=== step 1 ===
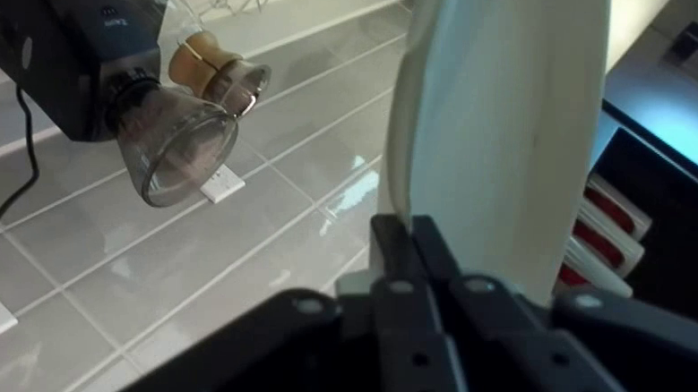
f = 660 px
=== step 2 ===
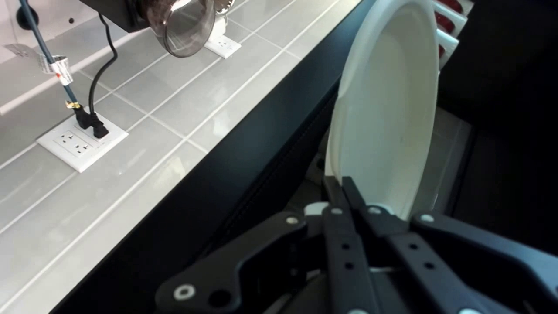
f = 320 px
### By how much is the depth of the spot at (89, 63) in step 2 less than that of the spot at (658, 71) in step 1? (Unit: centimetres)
38.0 centimetres

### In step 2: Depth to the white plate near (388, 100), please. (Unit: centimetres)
~20.4 centimetres

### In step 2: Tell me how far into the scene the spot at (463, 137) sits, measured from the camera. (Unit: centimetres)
~88.6 centimetres

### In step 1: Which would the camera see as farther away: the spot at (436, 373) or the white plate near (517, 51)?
The white plate near (517, 51)

